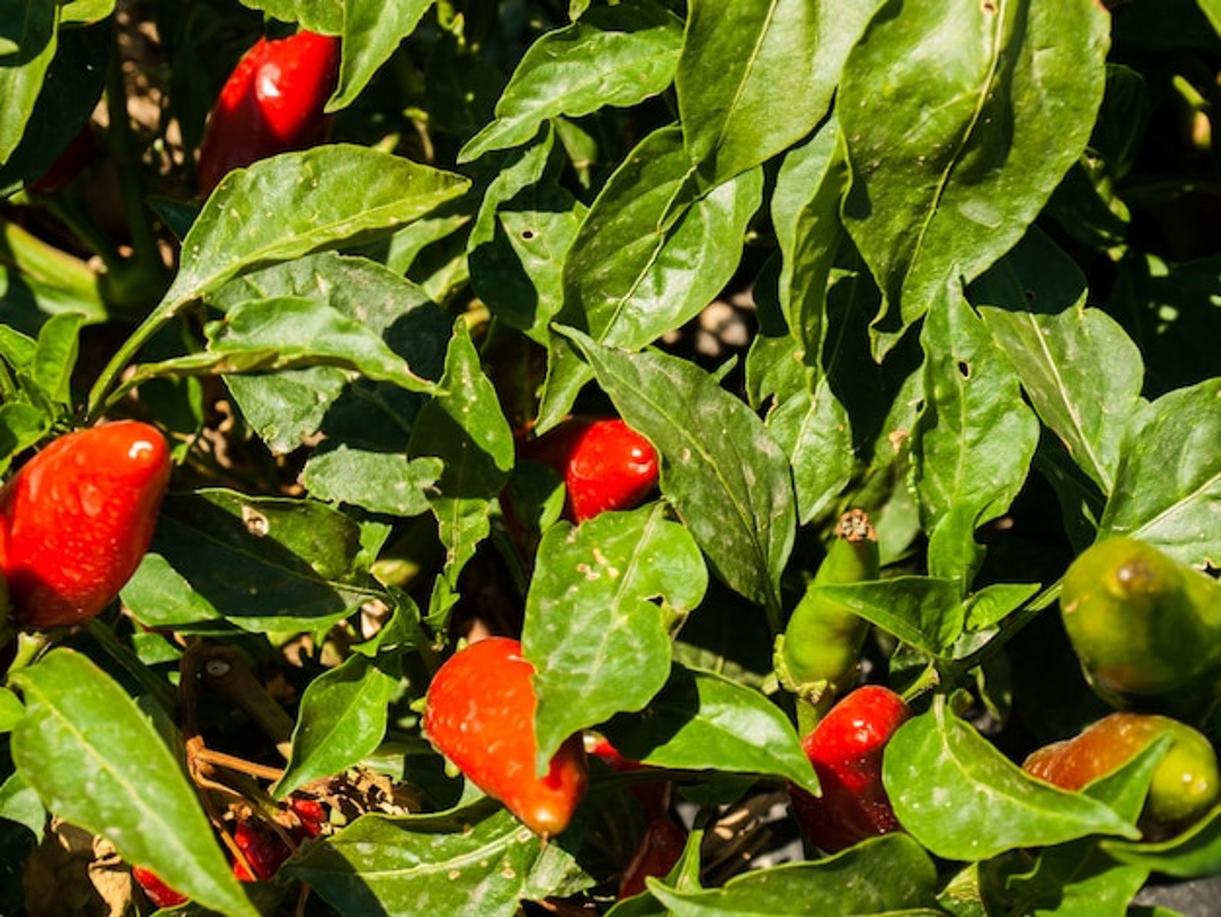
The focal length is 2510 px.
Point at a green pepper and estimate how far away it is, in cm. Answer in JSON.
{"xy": [827, 623], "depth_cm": 68.9}
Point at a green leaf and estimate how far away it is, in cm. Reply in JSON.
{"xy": [968, 436], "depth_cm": 72.4}
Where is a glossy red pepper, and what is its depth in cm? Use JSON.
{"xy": [502, 734], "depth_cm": 67.0}
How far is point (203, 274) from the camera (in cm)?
73.0
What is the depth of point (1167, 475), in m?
0.719
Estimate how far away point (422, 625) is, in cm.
75.3
